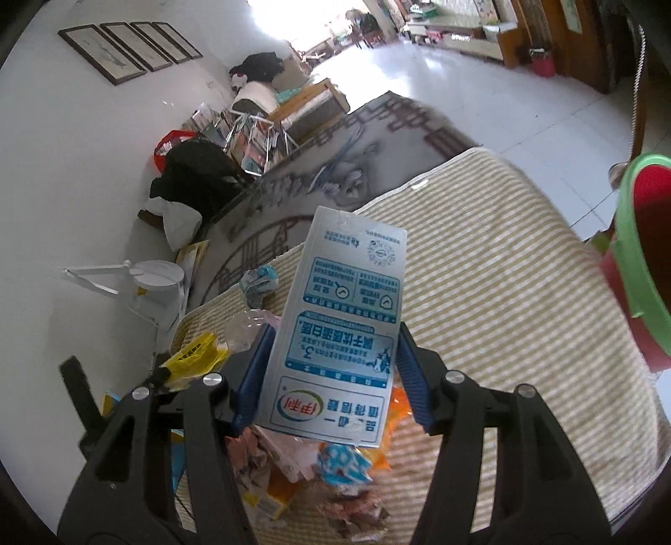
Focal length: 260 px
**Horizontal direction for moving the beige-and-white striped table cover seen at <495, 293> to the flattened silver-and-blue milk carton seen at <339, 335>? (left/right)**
Left.

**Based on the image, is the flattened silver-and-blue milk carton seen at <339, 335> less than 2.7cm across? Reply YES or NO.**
NO.

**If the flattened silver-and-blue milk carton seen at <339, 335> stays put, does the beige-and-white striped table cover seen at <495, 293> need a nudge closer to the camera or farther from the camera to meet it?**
Closer.

